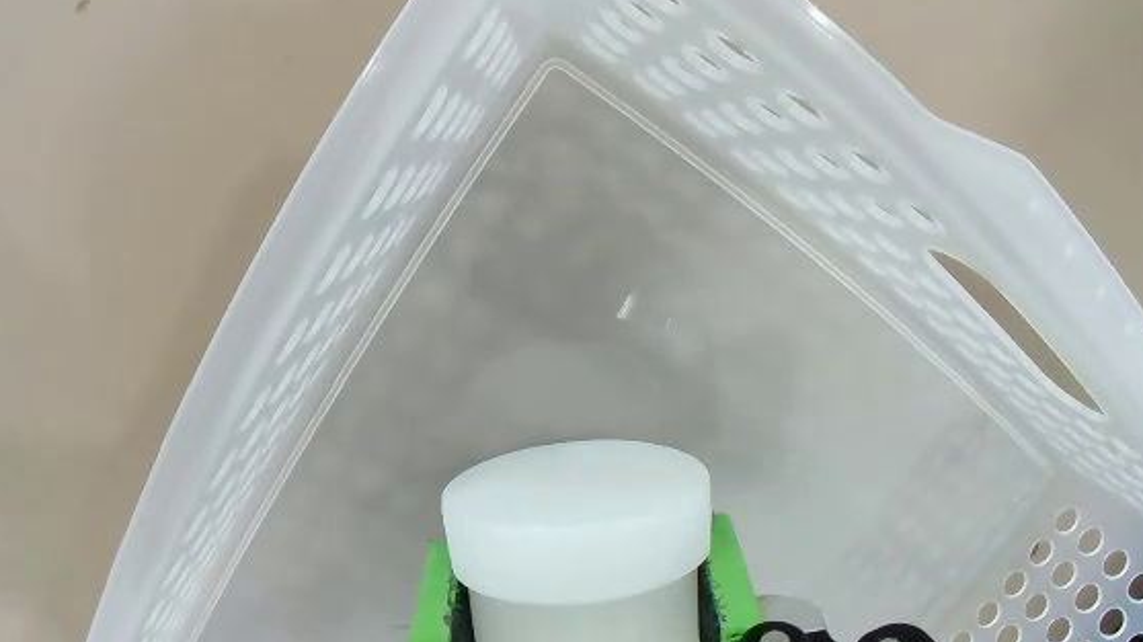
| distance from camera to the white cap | 4.7 inches. |
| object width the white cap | 1.8 inches. |
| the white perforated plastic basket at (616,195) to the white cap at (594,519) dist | 2.8 inches. |
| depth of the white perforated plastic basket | 6.1 inches. |
